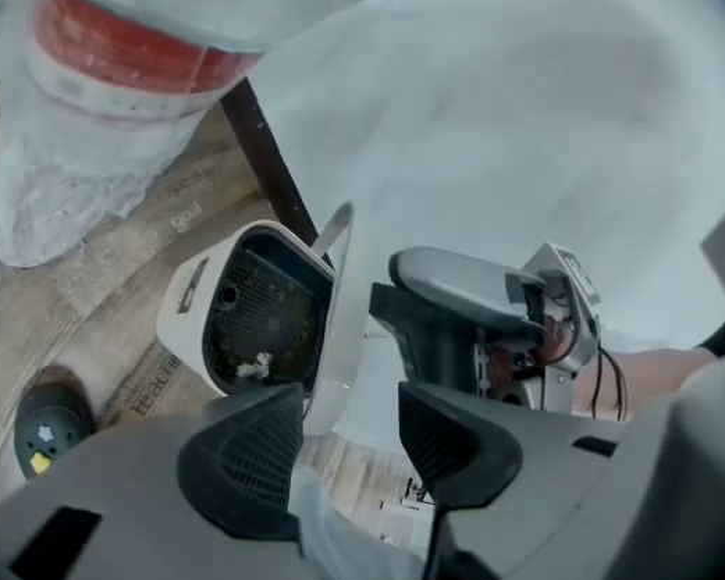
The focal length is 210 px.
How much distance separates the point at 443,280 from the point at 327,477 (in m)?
0.72

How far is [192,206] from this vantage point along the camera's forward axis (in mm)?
277

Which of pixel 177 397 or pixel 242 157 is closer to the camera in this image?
pixel 177 397

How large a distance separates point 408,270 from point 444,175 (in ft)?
0.98

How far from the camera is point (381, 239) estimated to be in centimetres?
43.8

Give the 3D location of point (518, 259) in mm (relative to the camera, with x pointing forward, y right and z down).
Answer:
(368, 310, -59)

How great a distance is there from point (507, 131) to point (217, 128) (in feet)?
1.68

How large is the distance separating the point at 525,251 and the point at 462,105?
0.926 feet

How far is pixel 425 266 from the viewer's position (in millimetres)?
112

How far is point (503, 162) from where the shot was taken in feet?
0.90

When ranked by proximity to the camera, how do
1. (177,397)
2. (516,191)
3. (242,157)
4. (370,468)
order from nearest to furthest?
(177,397)
(516,191)
(242,157)
(370,468)

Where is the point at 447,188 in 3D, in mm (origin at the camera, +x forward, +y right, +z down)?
(331, 148, -175)

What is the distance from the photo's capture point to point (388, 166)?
33.5 centimetres

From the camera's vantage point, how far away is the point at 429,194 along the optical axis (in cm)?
34.8

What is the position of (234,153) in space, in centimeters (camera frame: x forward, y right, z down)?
(33.6, -25.6, -27.9)

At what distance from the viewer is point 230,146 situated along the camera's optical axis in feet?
1.07

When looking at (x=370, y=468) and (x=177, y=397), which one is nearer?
(x=177, y=397)

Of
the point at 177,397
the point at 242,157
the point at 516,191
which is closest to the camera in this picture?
the point at 177,397

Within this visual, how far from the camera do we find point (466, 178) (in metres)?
0.31

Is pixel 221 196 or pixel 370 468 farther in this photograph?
pixel 370 468

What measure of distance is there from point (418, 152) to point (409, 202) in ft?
0.29

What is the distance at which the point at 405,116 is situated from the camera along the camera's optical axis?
274 mm

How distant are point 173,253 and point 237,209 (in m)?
0.16
